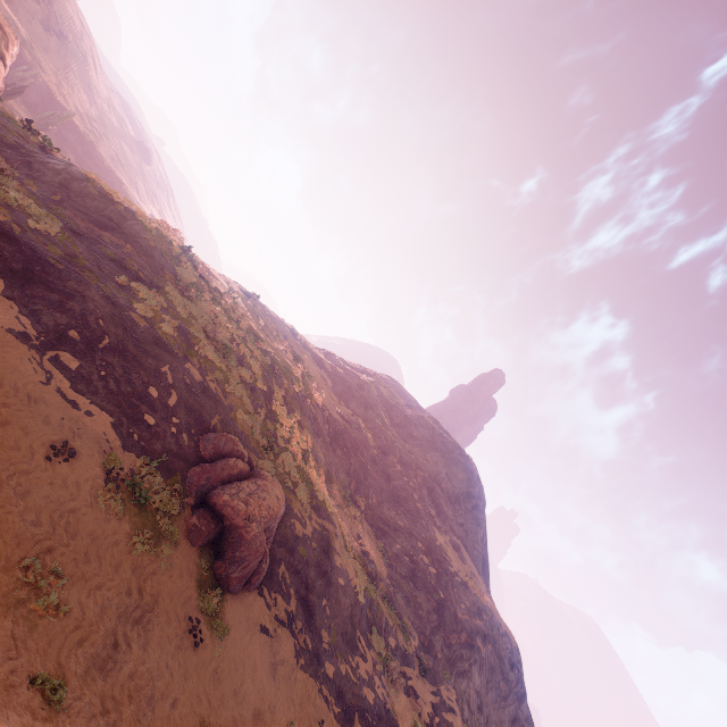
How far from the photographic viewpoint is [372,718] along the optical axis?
15625 millimetres

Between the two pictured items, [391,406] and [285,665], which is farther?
[391,406]

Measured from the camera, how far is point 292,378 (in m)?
26.6

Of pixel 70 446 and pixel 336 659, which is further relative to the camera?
pixel 336 659

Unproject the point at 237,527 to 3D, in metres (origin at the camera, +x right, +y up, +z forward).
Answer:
(-4.34, -5.68, 12.58)

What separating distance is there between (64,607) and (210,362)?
1141 centimetres

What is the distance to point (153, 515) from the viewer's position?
11.2m

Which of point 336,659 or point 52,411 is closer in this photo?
point 52,411

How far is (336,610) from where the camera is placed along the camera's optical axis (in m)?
17.0

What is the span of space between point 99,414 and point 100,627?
20.5 ft

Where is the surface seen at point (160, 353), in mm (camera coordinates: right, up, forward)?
(-8236, 392, 14766)

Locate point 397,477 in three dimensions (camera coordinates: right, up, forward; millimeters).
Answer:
(3261, -11110, 35375)

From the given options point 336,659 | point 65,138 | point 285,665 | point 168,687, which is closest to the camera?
point 168,687

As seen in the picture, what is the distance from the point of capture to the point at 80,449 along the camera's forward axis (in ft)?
33.7

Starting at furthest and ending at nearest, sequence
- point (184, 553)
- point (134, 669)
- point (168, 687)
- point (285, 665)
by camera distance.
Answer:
point (285, 665) > point (184, 553) > point (168, 687) > point (134, 669)

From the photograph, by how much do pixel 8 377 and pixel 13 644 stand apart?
6.79 m

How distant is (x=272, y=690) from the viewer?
11570 mm

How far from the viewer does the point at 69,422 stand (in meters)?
10.5

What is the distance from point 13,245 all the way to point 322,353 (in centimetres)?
3606

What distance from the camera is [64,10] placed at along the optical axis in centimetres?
6462

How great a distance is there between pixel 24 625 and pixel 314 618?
38.6 feet

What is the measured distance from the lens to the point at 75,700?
6172 mm

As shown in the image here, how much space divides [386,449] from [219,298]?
22906 mm
